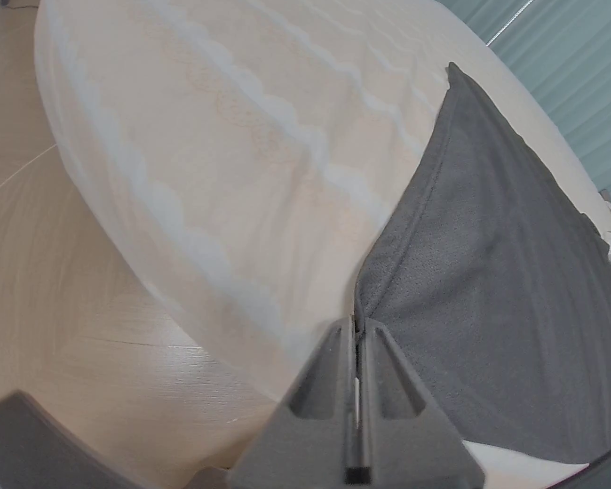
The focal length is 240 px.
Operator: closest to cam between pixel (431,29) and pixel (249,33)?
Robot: Pixel (249,33) is nearer.
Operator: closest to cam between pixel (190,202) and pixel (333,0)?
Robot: Pixel (190,202) is nearer.
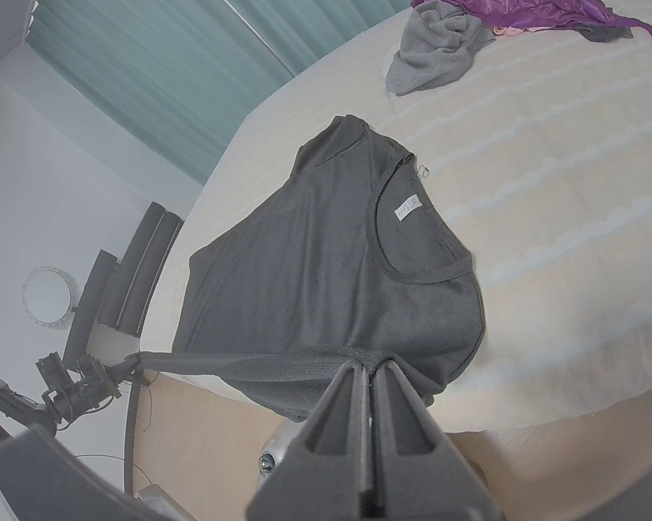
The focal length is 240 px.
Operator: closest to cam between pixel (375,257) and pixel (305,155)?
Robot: Pixel (375,257) is nearer.
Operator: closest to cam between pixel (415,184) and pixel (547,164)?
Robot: Pixel (547,164) is nearer.
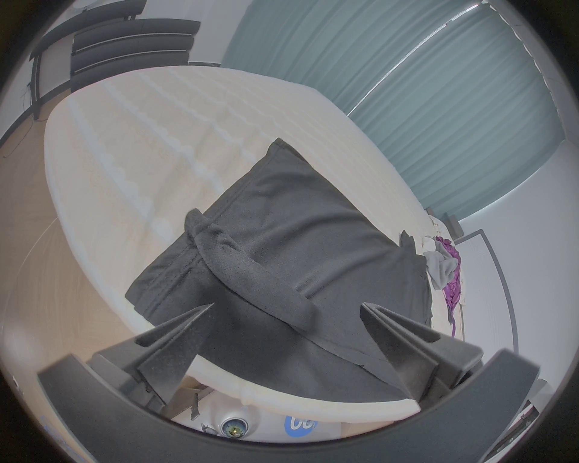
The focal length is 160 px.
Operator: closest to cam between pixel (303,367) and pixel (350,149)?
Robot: Pixel (303,367) is nearer.
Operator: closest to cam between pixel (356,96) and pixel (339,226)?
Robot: Pixel (339,226) is nearer.
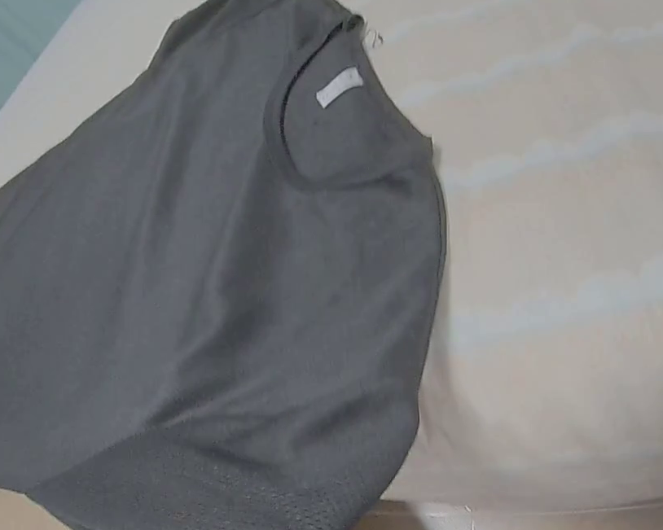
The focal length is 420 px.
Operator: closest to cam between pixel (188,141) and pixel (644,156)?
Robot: Pixel (644,156) is nearer.
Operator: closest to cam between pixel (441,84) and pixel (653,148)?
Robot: Pixel (653,148) is nearer.
